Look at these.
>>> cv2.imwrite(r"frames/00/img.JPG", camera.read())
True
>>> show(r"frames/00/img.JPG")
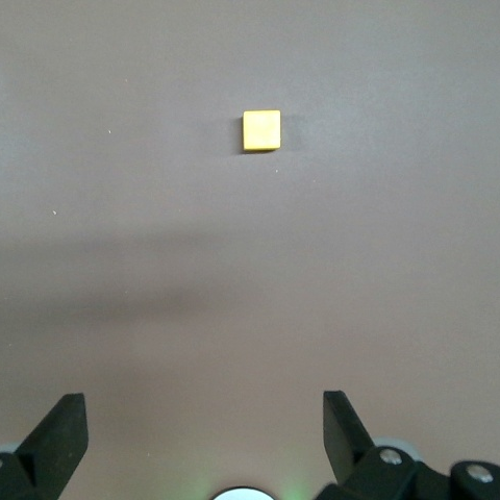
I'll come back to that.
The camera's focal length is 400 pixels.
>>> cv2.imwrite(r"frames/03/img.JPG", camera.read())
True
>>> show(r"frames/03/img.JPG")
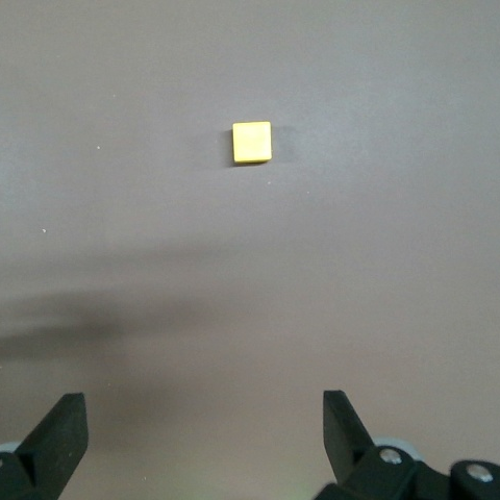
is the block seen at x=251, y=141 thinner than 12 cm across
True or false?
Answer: True
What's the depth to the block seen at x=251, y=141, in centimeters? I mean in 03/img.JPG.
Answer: 54.7
